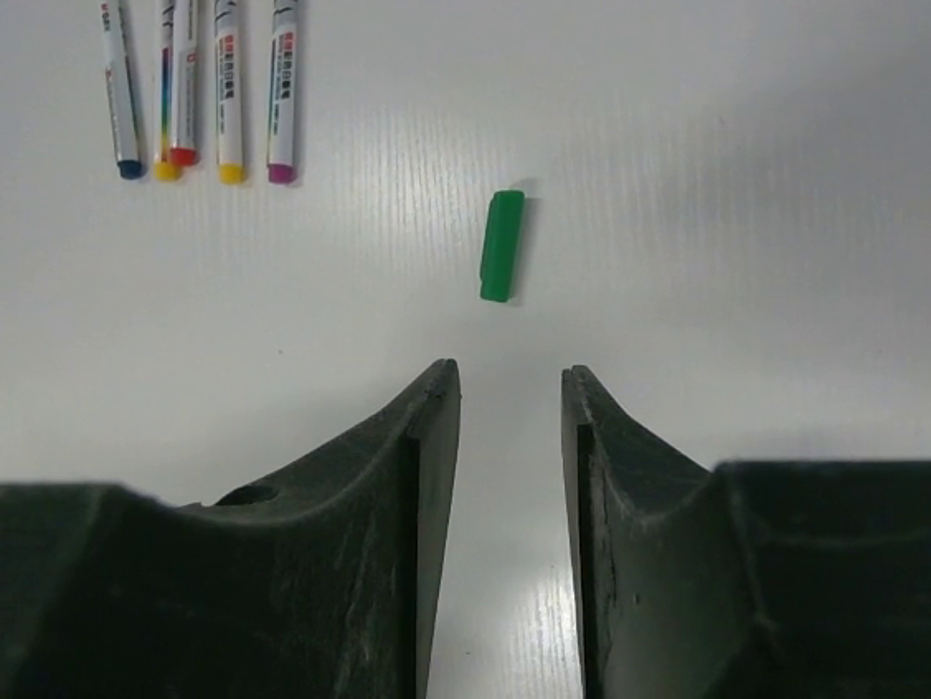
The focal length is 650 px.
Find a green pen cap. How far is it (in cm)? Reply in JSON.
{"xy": [502, 245], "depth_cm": 24.2}
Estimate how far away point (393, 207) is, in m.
0.269
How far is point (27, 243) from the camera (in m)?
0.363
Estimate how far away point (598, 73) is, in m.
0.236
